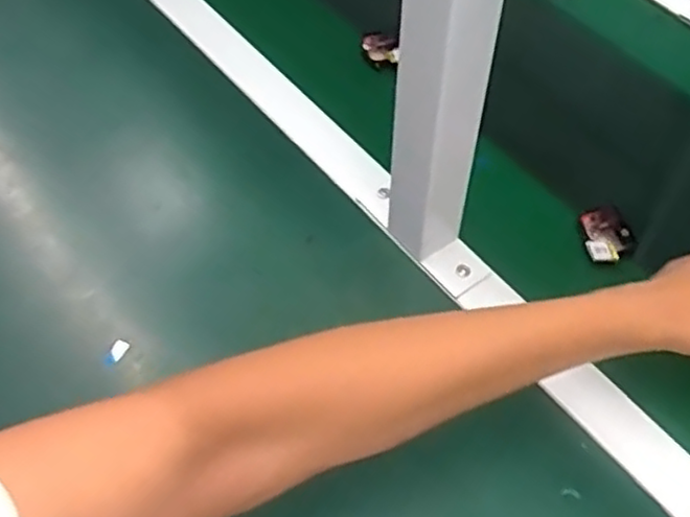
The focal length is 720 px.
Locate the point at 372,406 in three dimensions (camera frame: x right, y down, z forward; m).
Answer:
(0.015, 0.070, 0.344)

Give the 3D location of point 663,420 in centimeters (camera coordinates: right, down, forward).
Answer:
(20.8, 10.6, 45.1)

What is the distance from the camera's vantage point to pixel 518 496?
16.93 inches

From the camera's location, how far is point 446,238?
1.748 feet

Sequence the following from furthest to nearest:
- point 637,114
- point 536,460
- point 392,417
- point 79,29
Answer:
point 637,114
point 79,29
point 536,460
point 392,417

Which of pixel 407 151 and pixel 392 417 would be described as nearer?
pixel 392 417

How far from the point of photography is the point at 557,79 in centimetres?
75.9

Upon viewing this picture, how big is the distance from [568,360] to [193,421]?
20.2 cm

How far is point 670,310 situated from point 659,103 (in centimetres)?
45.6

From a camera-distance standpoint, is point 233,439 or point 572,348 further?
point 572,348

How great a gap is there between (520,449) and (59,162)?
1.521 ft

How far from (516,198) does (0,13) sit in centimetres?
54.8

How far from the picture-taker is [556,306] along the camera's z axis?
38.9 centimetres

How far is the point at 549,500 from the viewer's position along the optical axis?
429mm

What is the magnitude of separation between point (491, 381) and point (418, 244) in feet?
0.551

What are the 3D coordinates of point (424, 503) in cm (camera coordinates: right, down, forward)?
(4.9, 14.5, 43.0)

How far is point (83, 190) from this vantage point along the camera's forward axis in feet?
2.218

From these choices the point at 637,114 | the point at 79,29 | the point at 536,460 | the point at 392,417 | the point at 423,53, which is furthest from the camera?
the point at 637,114

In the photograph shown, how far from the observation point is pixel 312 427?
0.335 m

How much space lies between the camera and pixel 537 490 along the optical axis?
17.00 inches

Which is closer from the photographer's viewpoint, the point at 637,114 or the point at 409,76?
the point at 409,76

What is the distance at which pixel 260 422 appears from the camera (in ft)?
1.060

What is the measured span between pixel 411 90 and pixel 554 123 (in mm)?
400
